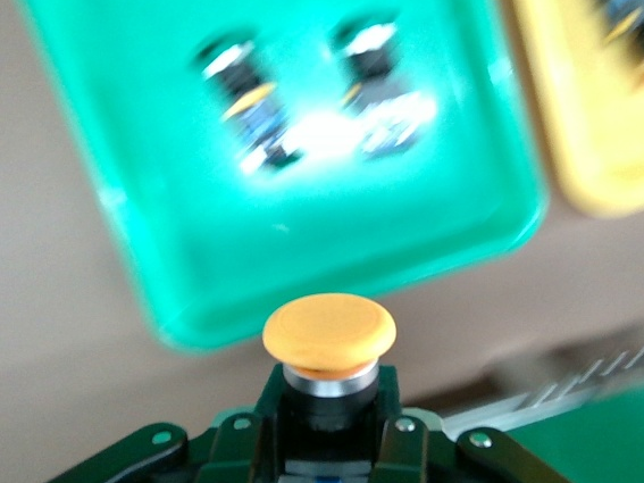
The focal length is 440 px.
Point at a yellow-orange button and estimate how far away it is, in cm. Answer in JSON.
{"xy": [329, 332], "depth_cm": 12.2}
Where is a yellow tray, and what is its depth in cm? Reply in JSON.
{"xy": [634, 148], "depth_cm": 29.7}
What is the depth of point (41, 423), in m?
0.294
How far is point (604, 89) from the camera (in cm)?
29.1
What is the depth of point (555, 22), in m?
0.283
